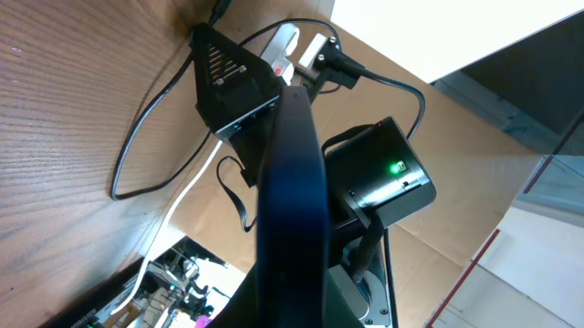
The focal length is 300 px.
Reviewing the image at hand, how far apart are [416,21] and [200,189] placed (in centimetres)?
64.1

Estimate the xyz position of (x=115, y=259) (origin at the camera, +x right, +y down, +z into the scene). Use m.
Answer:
(-0.282, 0.150, 0.463)

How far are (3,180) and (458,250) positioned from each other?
104.2 centimetres

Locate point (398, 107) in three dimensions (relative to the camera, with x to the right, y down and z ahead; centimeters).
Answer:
(32.5, -17.7, 92.6)

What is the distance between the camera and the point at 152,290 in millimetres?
2263

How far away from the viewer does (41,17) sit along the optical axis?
0.458ft

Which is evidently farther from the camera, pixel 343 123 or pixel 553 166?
pixel 553 166

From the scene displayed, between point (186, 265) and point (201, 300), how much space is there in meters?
0.934

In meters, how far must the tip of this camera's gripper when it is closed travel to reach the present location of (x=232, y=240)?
0.937

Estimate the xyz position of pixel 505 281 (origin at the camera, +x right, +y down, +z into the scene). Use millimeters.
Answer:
(1985, 1102, 2760)

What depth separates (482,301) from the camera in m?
3.014

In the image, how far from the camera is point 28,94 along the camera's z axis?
6.21 inches

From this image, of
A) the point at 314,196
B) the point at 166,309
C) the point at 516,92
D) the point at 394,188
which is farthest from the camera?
the point at 166,309

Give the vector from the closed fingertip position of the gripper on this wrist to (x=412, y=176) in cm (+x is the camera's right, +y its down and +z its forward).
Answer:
(8.3, -2.5, 11.0)

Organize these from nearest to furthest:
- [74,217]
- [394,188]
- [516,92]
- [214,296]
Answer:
[394,188], [74,217], [516,92], [214,296]

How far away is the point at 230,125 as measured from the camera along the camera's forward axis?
8.70 inches

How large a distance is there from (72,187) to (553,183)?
3.690 meters

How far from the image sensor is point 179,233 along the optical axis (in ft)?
2.725

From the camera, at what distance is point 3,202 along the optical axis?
18.8 cm

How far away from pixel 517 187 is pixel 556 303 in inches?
86.97

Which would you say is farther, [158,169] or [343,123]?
[343,123]

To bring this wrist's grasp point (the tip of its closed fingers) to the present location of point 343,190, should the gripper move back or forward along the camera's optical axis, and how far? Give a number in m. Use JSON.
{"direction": "forward", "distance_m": 0.124}

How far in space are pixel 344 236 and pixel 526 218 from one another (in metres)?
3.346

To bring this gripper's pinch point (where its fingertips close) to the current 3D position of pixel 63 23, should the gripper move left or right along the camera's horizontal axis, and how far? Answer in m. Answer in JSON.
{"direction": "left", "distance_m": 0.118}

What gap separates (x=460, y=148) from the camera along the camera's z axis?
911mm

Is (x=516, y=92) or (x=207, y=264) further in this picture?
(x=207, y=264)

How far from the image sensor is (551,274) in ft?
7.835
